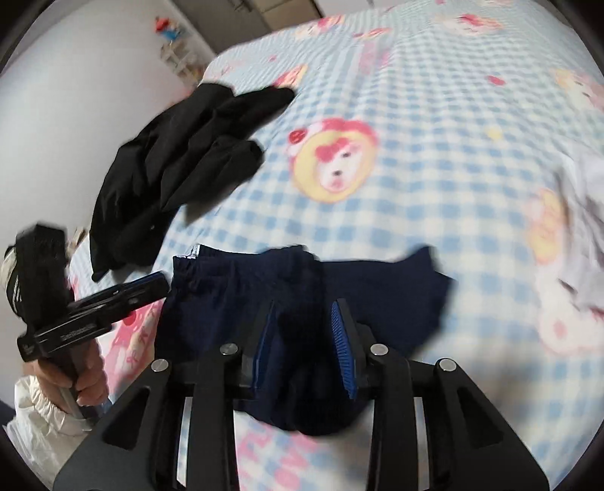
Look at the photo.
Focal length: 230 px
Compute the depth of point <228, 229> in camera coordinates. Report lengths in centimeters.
~24.8 cm
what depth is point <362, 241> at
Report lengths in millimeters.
~177 mm
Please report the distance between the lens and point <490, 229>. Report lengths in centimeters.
~12.9 cm
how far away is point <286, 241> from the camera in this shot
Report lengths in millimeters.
~212 mm
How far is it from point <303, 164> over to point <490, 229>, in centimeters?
~19.5 cm
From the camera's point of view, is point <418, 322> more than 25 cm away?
No
